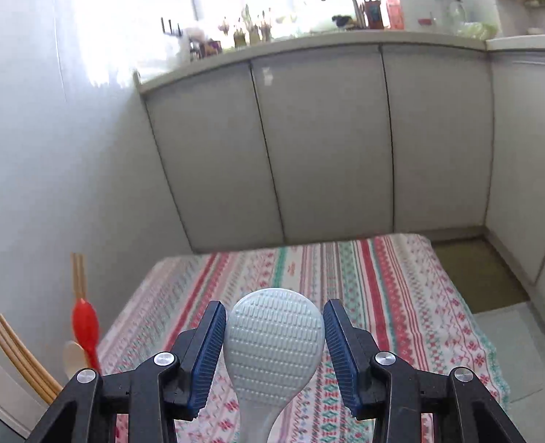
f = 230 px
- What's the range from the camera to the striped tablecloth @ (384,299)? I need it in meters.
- Roughly 0.368m from the viewpoint.
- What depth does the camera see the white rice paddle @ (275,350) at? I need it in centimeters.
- 11.0cm or so.
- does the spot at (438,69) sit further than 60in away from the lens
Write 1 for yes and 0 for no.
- 0
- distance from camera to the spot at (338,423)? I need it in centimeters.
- Approximately 21.6cm.
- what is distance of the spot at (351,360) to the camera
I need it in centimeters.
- About 7.5cm.
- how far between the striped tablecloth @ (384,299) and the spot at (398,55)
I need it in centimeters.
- approx 75.2cm
